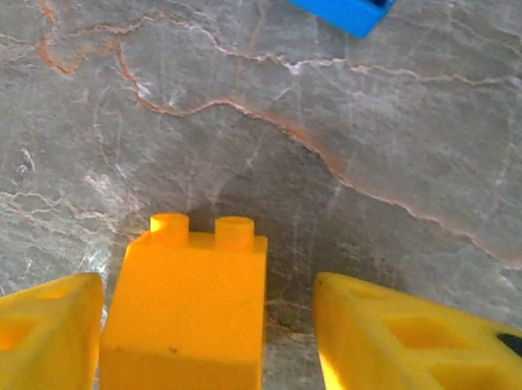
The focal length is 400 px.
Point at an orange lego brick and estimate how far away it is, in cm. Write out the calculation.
Location: (183, 319)
Edge pixels: (112, 301), (266, 304)
Size in the image = √((266 − 112)² + (304 − 301)²) = 154 px
Real size ≈ 3.2 cm
Distance from the camera = focal length × real size / size in the image = 400 × 3.2 / 154 = 8.3 cm
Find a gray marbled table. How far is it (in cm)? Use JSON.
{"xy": [31, 106], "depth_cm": 11.2}
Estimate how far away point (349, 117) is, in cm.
9.7
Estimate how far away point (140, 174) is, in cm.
10.7
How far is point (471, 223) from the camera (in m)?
0.09
